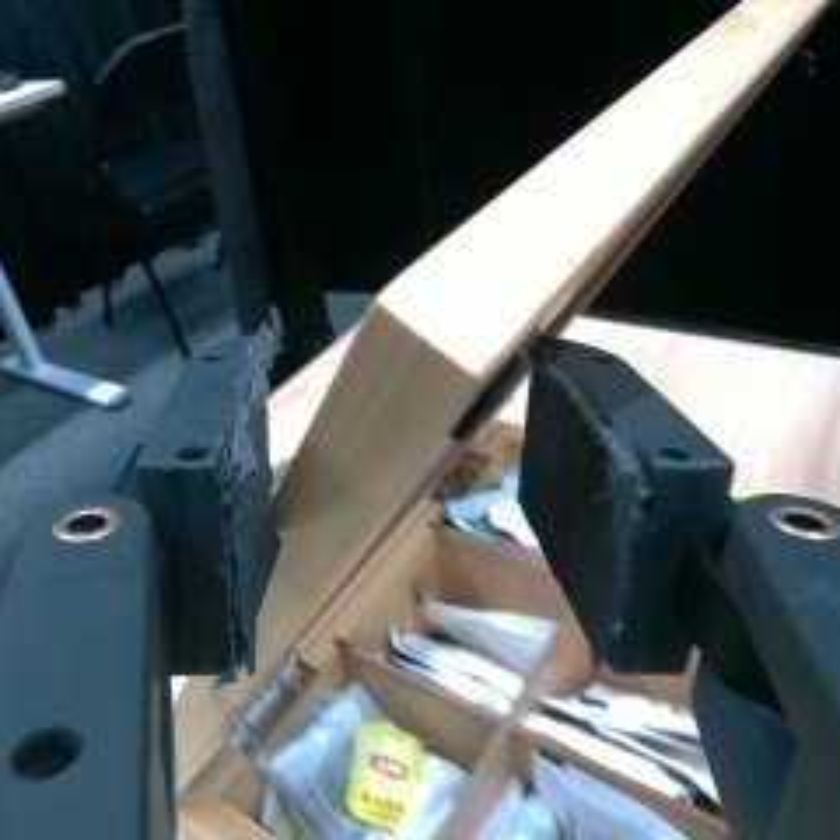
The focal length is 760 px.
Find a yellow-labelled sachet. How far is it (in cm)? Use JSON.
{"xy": [386, 747], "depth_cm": 26.5}
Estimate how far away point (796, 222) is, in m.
0.608
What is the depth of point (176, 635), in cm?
8.3
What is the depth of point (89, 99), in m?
2.219
